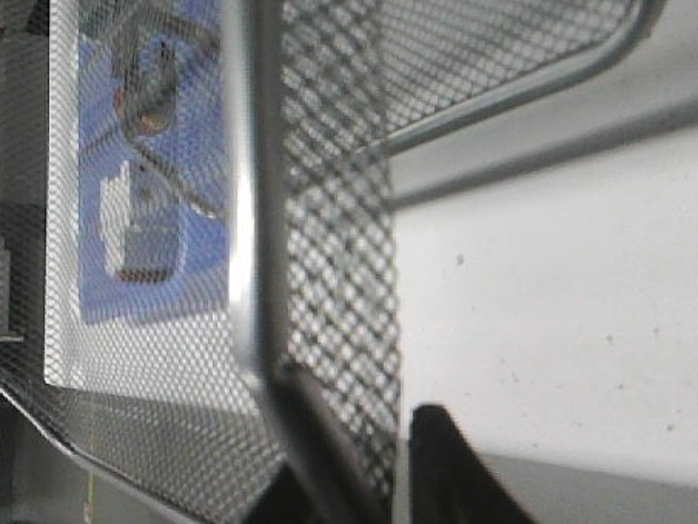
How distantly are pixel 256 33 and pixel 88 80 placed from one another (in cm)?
22.4

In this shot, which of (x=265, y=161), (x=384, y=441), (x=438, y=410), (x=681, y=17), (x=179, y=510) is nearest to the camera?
(x=265, y=161)

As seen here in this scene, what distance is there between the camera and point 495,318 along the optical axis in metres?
0.211

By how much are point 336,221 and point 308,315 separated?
0.44 inches

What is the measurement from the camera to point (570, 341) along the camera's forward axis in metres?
0.188

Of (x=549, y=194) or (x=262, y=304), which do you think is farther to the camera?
(x=549, y=194)

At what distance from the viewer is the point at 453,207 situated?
226 millimetres

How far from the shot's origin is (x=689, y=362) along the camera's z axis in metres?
0.162

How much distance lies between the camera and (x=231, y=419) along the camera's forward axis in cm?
18.1

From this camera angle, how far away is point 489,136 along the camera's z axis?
213 millimetres

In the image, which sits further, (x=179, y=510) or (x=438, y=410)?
(x=179, y=510)

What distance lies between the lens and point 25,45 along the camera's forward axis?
0.929 feet

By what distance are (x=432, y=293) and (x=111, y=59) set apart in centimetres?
12.9

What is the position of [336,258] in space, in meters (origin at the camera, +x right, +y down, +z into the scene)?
(-0.001, 0.000, 0.086)

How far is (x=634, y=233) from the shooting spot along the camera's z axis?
173mm

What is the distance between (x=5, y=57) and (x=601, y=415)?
0.239 meters

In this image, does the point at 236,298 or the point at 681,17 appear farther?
the point at 681,17

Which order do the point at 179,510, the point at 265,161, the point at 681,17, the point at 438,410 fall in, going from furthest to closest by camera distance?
the point at 179,510 > the point at 681,17 > the point at 438,410 > the point at 265,161

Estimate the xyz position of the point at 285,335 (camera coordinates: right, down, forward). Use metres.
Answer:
(-0.006, 0.007, 0.069)

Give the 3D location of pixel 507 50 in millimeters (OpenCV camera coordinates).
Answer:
(43, -57, 204)

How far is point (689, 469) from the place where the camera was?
16.3 cm

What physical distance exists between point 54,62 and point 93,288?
0.085 metres

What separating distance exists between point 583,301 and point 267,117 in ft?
0.447
